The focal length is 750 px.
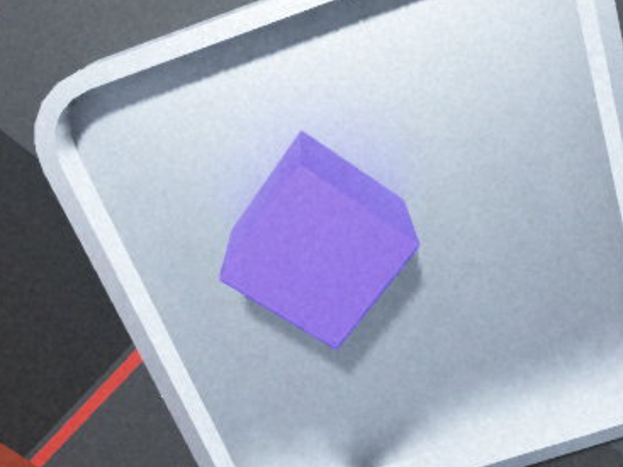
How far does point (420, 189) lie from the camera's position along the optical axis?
0.21m

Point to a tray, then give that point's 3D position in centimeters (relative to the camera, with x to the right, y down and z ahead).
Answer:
(484,184), at (4.9, -1.4, 21.2)

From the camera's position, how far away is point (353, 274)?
0.18 m

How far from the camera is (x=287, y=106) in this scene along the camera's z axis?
0.668ft

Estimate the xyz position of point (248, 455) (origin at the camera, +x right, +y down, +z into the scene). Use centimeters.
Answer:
(-2.0, 7.3, 24.6)

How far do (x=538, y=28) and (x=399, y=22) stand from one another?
0.121 ft

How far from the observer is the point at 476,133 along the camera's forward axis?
0.21 meters

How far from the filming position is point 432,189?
212 millimetres

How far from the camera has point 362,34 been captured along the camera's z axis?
19.7cm

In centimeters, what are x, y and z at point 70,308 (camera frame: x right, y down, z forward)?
(-7.2, 2.2, 22.9)

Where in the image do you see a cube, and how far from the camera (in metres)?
[319, 241], 0.180 metres

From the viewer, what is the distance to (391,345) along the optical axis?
0.757ft

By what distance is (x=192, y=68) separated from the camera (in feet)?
0.66
